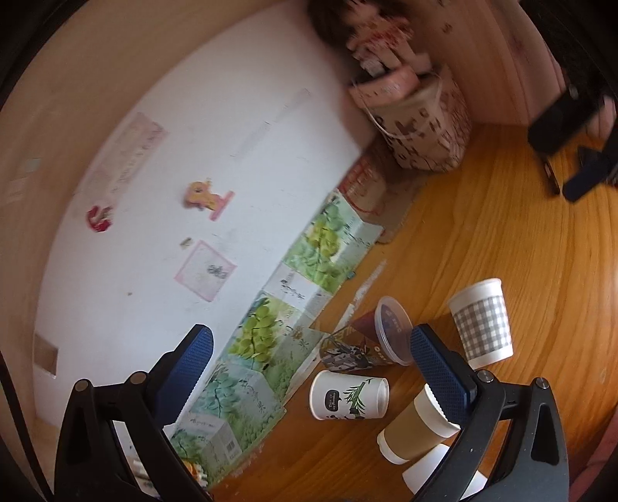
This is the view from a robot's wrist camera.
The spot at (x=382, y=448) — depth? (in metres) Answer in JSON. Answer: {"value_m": 0.182}
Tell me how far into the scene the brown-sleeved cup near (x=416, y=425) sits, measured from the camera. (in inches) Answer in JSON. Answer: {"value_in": 6.7}
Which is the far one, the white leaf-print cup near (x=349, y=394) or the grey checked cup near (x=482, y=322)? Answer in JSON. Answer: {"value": "white leaf-print cup"}
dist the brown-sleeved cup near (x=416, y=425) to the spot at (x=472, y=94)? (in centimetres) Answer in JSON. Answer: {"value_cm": 58.3}
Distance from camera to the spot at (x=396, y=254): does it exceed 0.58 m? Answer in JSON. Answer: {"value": false}
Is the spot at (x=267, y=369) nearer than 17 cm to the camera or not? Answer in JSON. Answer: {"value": false}
